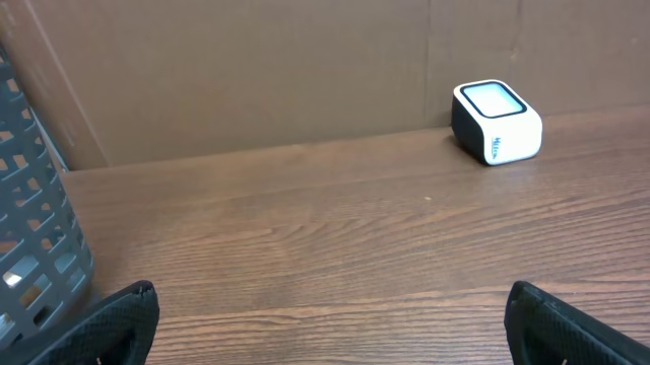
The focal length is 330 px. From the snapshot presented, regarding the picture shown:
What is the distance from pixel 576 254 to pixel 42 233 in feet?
1.509

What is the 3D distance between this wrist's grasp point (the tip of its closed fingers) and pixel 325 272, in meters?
0.247

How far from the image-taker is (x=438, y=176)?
1.530 ft

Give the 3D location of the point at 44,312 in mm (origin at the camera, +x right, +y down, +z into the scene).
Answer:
(-218, 100, 252)

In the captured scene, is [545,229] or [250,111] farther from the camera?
[250,111]

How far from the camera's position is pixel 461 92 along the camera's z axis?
0.503 meters

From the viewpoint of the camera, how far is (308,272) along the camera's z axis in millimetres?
339

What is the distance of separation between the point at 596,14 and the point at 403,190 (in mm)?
443

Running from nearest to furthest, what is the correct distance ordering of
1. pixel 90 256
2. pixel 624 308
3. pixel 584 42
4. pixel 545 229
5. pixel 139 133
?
1. pixel 624 308
2. pixel 90 256
3. pixel 545 229
4. pixel 584 42
5. pixel 139 133

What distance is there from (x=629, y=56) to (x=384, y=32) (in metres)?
0.423

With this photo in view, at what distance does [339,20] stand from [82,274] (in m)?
0.491

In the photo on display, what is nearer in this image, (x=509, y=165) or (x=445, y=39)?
(x=509, y=165)

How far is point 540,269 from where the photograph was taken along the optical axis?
30.4 centimetres

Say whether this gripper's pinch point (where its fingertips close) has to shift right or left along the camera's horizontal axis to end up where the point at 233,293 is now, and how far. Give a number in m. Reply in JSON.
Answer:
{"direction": "left", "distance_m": 0.091}

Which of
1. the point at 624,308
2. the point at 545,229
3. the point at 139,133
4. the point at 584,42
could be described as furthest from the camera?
the point at 139,133

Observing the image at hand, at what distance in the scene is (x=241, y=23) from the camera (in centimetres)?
55.1

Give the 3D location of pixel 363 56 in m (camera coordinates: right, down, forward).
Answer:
(0.064, -0.219, 0.567)

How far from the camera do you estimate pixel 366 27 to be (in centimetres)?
54.4

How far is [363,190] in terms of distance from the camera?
0.462m

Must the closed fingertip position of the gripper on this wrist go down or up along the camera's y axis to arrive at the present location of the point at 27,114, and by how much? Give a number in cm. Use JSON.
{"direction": "up", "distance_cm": 8.6}

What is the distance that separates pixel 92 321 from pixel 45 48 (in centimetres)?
75.1

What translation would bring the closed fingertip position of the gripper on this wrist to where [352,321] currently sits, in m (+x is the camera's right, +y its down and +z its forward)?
(0.024, 0.085, 0.186)

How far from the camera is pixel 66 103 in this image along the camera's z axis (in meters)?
0.653

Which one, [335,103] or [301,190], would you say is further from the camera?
[335,103]

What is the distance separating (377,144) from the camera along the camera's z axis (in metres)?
0.583

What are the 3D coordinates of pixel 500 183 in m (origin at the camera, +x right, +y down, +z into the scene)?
(0.230, 0.000, 0.434)

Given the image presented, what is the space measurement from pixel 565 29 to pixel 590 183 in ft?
0.959
